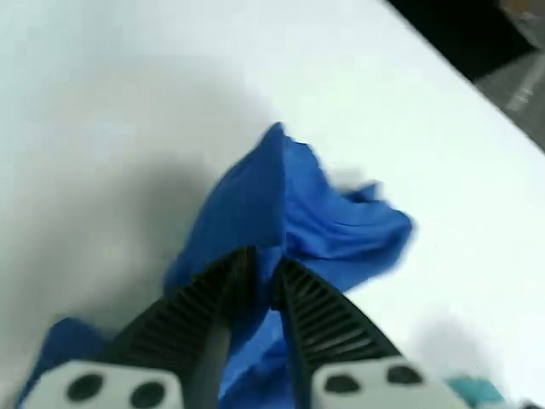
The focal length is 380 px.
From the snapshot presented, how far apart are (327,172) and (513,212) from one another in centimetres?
18.0

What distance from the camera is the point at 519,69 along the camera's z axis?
1.243 metres

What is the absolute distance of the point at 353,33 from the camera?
1.124 feet

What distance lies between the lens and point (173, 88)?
30.5 centimetres

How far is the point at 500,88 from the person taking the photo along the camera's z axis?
1.217 metres

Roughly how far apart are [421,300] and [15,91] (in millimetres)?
356

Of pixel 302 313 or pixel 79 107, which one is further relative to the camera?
pixel 79 107

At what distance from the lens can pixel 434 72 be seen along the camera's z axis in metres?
0.354

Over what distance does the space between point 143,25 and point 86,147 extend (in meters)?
0.108

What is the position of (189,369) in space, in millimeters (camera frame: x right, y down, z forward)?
(-19, 35, 82)

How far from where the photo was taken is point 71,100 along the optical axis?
289 mm

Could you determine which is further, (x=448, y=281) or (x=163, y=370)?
(x=448, y=281)

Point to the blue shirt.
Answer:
(281, 204)

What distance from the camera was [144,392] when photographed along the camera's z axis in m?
0.072

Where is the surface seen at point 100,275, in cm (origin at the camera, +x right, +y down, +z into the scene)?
(-13.1, 5.1, 27.9)

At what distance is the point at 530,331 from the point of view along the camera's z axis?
1.124 ft

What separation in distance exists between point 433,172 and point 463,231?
0.059 metres

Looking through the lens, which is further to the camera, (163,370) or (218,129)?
(218,129)
